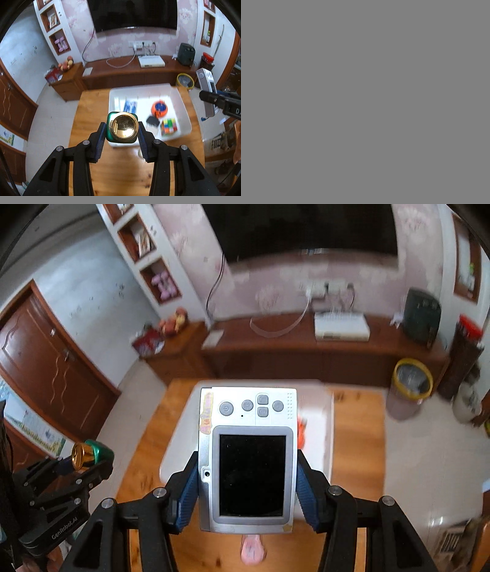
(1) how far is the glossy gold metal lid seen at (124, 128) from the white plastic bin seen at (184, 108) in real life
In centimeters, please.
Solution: approximately 33.1 centimeters
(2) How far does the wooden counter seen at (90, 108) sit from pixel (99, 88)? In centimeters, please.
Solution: approximately 90.2 centimeters
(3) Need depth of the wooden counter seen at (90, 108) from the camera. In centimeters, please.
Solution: approximately 46.7 centimeters
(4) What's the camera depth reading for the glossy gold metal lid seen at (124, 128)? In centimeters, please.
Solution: approximately 9.2 centimeters
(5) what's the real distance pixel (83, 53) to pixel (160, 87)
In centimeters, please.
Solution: approximately 130.0 centimeters
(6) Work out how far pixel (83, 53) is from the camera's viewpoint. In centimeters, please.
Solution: approximately 120.9 centimeters
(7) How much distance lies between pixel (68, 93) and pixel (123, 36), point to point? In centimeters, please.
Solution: approximately 111.7 centimeters
